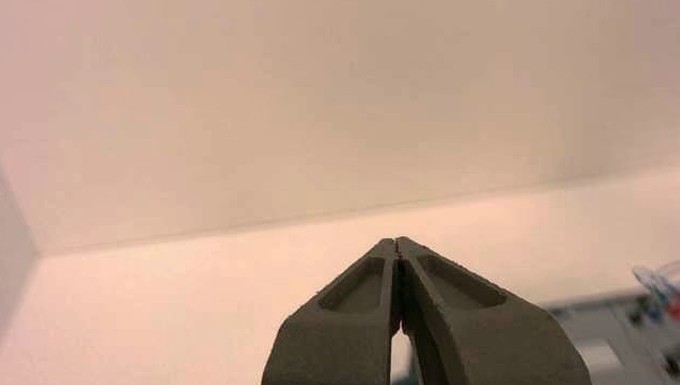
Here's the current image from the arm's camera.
<question>distance camera the surface at 588,291
Spell it out.</question>
<answer>Fifty-five centimetres.</answer>
<question>Verify: the surface at 97,382 has smaller depth from the camera than the surface at 470,205.</question>
<answer>Yes.</answer>
<question>what is distance of the surface at 130,246 to the camera
Spell it out.</question>
<answer>Sixty-four centimetres.</answer>
<question>Camera-to-surface at 272,94 range? Spell it out.</question>
<answer>Fifty-six centimetres.</answer>
<question>Guess how far the surface at 501,354 is from the lens. Spell it out.</question>
<answer>Seven centimetres.</answer>
<question>Give the depth of the surface at 84,215 relative to the camera. Spell it out.</question>
<answer>Sixty-two centimetres.</answer>
<question>What's the distance between the surface at 84,215 and the surface at 272,94? Spell it out.</question>
<answer>Thirty centimetres.</answer>
